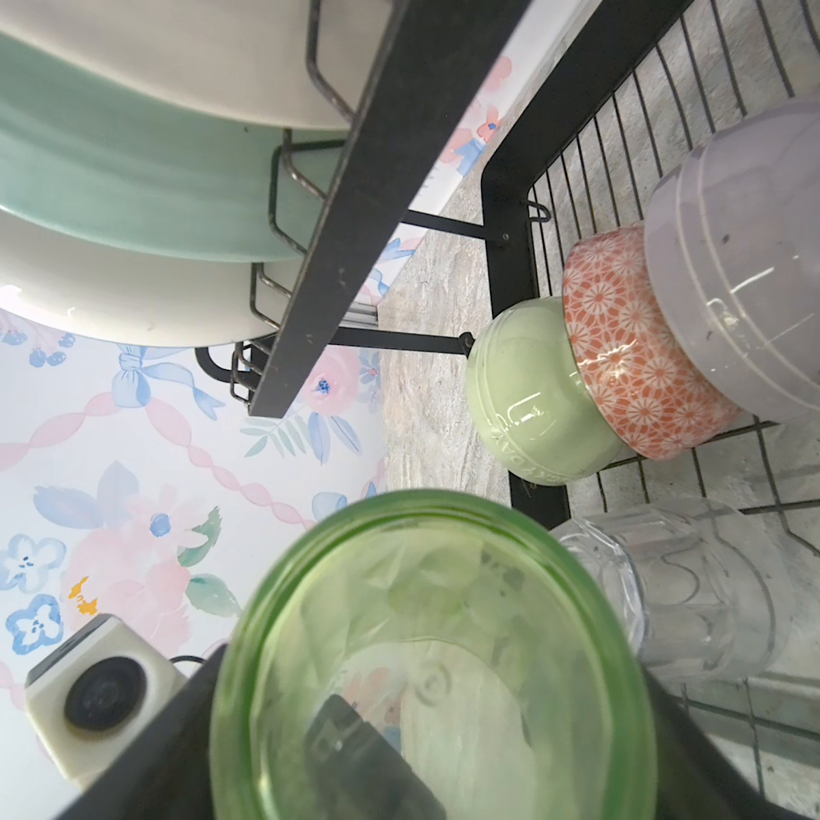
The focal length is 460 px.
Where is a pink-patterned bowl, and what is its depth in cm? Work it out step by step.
Position in the image: (661, 405)
Opposite edges: (580, 241), (689, 447)
Apparent span = √((689 - 580)² + (447 - 241)²) = 233 px
Real span ≈ 10.4 cm
Depth = focal length × real span / apparent span = 460 × 10.4 / 233 = 20.5 cm
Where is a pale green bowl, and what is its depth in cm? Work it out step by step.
Position in the image: (543, 428)
Opposite edges: (497, 316), (569, 481)
Apparent span = √((569 - 497)² + (481 - 316)²) = 180 px
Real span ≈ 10.2 cm
Depth = focal length × real span / apparent span = 460 × 10.2 / 180 = 26.1 cm
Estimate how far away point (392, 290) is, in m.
0.775
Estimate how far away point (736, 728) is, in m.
0.245
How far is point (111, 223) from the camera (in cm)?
11.6
